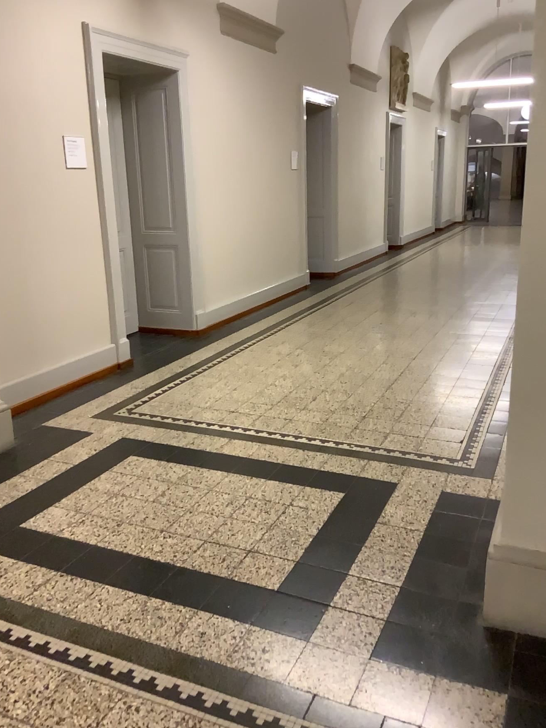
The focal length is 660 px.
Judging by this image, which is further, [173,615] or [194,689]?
[173,615]

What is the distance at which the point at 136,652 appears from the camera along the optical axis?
2.08 m

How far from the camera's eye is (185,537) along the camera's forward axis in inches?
108

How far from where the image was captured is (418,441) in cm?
364

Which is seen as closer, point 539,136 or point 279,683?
point 539,136

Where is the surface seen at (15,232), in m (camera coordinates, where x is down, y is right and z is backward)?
(-0.82, -1.61, -4.09)

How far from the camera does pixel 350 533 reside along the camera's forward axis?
8.98 feet

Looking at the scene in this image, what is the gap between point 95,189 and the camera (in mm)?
4824

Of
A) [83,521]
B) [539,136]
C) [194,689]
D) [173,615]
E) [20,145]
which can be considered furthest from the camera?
[20,145]

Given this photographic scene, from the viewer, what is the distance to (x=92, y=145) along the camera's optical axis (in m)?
4.73

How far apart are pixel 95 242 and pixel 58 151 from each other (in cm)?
72

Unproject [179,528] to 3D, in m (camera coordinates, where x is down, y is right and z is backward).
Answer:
(0.69, -0.39, -2.81)

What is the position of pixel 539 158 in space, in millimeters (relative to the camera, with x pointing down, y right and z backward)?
(-546, 708, -1738)

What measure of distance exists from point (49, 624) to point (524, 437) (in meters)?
1.64

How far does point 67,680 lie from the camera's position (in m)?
1.97

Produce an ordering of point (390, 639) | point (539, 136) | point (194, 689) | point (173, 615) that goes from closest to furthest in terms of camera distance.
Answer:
point (539, 136), point (194, 689), point (390, 639), point (173, 615)

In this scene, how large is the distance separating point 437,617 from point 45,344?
10.6 ft

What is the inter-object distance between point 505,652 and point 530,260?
1181 millimetres

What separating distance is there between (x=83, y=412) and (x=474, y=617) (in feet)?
9.20

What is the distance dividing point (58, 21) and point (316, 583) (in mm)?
3949

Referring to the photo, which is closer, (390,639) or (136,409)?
(390,639)

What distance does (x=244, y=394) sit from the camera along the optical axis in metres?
4.50

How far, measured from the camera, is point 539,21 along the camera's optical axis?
179 centimetres
